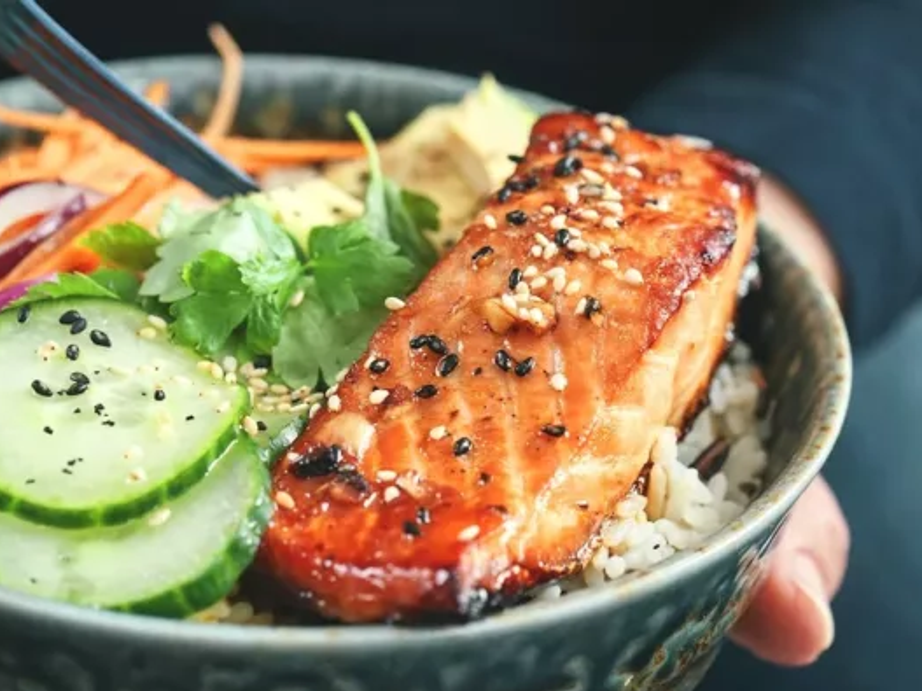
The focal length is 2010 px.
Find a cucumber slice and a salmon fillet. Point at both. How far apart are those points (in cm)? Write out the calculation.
Cucumber slice: pixel (76, 420), depth ≈ 29.6 cm
Salmon fillet: pixel (518, 380), depth ≈ 31.5 cm
Difference across the image ≈ 6.6 cm
Depth difference = 31.5 − 29.6 = 1.9 cm
Total distance = √(difference across the image² + depth difference²) = √(6.6² + 1.9²) = 6.9 cm
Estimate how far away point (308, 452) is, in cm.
30.4
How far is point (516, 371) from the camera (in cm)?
31.6
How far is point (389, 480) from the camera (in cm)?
30.0
